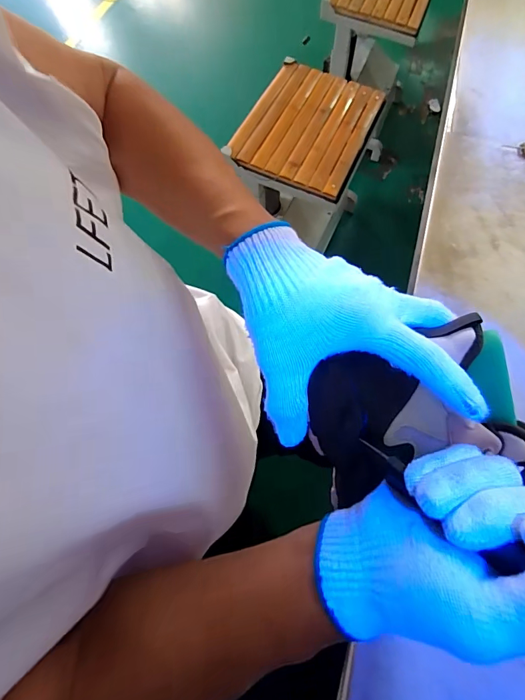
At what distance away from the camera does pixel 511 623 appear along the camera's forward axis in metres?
0.195

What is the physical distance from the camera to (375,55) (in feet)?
4.487

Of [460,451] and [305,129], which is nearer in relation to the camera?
[460,451]

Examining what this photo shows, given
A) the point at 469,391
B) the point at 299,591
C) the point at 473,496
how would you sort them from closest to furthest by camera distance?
the point at 473,496 < the point at 469,391 < the point at 299,591

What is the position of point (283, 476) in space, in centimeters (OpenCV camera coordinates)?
(4.0, 18.2, 66.0)

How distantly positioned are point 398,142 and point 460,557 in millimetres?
1683

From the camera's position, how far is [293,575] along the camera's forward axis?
284mm

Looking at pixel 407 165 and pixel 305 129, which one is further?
pixel 407 165

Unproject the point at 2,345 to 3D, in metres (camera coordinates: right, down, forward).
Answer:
(-0.111, -0.006, 0.196)

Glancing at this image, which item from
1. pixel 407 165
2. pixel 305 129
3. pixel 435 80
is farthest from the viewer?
pixel 435 80

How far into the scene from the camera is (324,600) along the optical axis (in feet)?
0.875

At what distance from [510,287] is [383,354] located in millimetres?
334

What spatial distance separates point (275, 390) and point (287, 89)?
3.158 feet

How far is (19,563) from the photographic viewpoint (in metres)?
0.196

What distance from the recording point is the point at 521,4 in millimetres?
666

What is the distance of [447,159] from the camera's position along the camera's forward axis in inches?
21.50

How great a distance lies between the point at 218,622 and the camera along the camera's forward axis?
0.978 ft

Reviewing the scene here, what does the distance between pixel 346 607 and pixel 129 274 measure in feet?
0.793

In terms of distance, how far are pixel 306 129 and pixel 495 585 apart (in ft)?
3.143

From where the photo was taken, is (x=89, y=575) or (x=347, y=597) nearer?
(x=347, y=597)

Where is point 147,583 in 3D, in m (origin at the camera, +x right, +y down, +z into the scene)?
(-0.078, 0.162, 0.337)

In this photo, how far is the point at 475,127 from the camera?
1.846 ft

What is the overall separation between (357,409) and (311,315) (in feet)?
0.252
